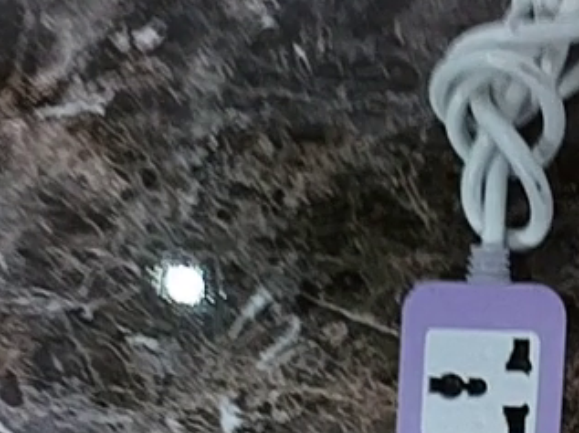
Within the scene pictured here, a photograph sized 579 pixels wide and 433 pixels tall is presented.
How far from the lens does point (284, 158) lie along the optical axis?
0.236 m

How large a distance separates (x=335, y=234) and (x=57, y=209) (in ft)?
0.426

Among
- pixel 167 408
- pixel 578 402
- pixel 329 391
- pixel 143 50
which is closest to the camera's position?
pixel 578 402

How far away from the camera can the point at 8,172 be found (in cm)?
28.6

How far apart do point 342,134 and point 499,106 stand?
64mm

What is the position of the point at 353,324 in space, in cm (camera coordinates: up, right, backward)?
(-3.8, 2.2, -21.7)

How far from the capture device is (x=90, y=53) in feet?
0.913

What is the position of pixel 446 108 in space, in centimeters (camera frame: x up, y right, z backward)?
(3.6, 5.1, -20.0)

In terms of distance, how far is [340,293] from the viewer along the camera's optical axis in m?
0.221

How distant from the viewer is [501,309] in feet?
0.565

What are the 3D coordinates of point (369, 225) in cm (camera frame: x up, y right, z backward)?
(-0.3, 2.8, -22.1)

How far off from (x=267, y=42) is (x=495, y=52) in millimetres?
103

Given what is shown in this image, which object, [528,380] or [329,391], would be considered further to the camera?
[329,391]

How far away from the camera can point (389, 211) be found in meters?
0.219

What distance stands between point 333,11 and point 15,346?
203 mm

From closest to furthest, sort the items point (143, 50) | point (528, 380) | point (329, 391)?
point (528, 380), point (329, 391), point (143, 50)

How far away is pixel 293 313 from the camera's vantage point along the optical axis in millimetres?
226

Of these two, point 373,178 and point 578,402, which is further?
point 373,178

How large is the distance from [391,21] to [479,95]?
61mm

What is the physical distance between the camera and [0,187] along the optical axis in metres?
0.286

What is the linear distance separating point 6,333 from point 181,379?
98 millimetres

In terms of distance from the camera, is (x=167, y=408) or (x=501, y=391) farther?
(x=167, y=408)

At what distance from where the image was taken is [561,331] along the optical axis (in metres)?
0.165
